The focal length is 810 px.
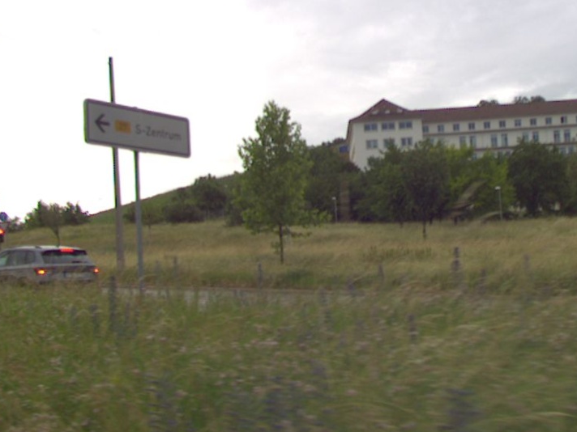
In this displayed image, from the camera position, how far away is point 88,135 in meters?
11.2

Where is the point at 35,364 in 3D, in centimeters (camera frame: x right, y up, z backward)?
(-230, -133, -750)

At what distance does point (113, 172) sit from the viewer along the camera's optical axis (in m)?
40.4

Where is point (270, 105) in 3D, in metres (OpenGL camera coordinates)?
(-0.83, 5.05, -38.68)

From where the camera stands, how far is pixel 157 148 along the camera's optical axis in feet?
39.5

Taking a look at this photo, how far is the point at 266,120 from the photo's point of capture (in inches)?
1525

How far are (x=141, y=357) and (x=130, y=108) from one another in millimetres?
5399

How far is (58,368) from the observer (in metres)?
7.53

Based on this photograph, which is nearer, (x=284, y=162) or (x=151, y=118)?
(x=151, y=118)

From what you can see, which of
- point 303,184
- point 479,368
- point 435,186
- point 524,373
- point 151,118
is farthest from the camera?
point 435,186

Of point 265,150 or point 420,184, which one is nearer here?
point 265,150

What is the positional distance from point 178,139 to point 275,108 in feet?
87.0

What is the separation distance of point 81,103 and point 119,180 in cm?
3001

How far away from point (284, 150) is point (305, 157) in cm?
206

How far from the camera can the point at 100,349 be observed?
740cm

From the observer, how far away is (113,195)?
40.3 meters

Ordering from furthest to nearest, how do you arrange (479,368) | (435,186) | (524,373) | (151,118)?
(435,186), (151,118), (524,373), (479,368)

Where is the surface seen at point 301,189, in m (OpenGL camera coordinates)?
(0.68, 1.26, -40.05)

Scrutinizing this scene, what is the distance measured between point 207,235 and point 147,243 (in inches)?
293

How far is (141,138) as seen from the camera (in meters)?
11.8

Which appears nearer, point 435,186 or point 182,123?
point 182,123

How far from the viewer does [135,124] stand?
1178 cm

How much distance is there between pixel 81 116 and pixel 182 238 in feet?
214
